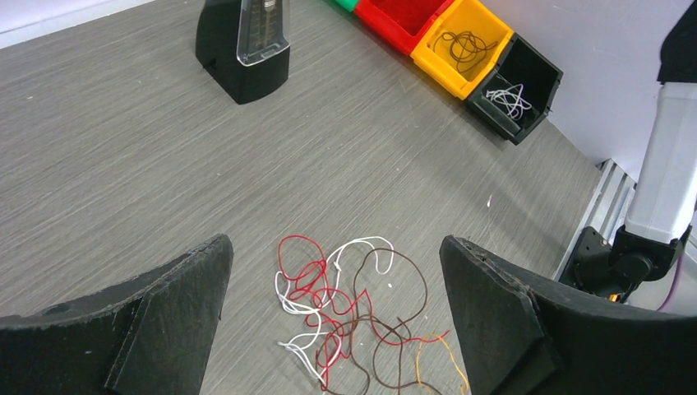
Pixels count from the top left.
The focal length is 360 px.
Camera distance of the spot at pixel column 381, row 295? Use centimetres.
about 44.5 cm

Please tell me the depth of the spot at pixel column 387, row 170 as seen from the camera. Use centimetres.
about 52.4 cm

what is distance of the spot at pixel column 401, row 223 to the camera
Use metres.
about 0.498 m

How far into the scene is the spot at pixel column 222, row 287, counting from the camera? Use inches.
about 5.3 in

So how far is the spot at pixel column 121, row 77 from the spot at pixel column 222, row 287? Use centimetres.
about 42.5 cm

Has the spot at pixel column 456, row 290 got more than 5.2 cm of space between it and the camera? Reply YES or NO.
YES

